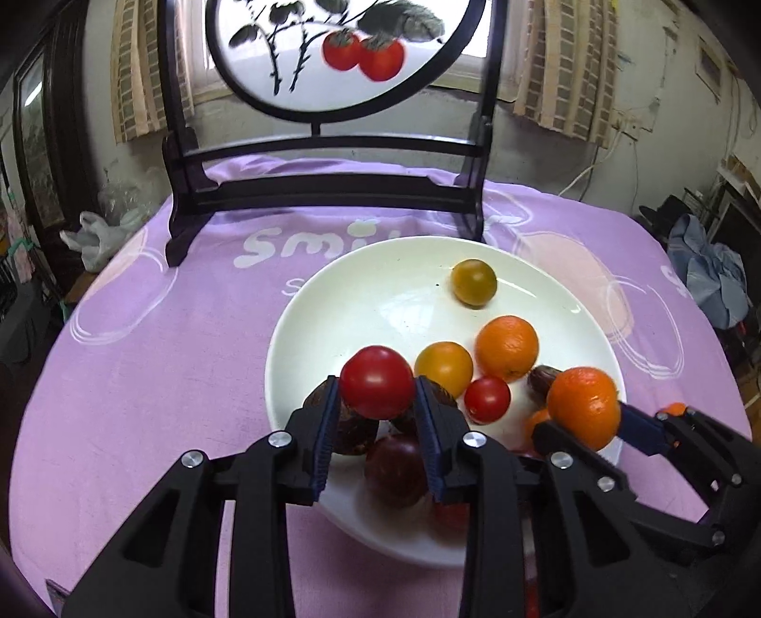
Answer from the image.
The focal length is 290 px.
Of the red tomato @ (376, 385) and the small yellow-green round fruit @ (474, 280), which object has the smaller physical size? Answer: the red tomato
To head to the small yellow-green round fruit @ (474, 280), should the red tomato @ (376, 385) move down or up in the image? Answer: up
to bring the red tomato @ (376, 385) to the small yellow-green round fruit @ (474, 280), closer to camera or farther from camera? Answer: farther
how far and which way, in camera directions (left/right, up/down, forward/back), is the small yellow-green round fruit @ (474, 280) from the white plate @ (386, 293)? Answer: right 6.9 centimeters / up 1.0 centimeters / back 1.8 centimeters
